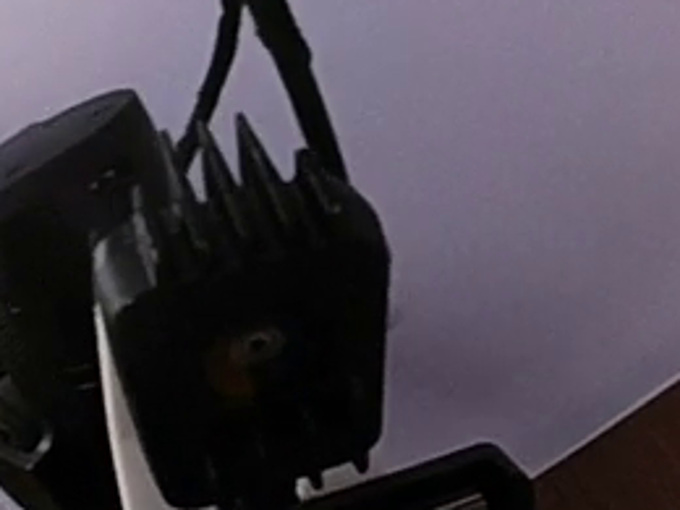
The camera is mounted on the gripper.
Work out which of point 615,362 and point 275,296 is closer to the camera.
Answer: point 275,296
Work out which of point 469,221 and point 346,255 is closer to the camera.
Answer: point 346,255
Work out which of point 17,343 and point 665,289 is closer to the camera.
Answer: point 17,343
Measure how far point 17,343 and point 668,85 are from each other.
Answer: about 62.2 cm
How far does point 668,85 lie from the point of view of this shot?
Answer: about 69.5 cm
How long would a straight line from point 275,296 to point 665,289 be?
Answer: about 69.8 cm
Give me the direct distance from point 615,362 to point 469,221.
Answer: about 19.0 cm
